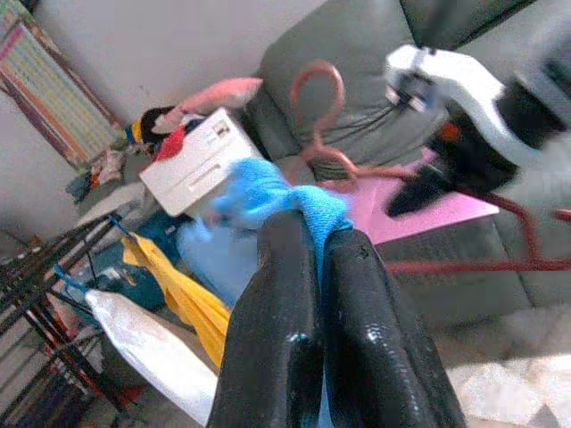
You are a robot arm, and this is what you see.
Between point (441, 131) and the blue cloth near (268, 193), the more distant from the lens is point (441, 131).
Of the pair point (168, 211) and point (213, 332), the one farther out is point (168, 211).
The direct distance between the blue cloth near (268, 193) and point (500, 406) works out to 0.982m.
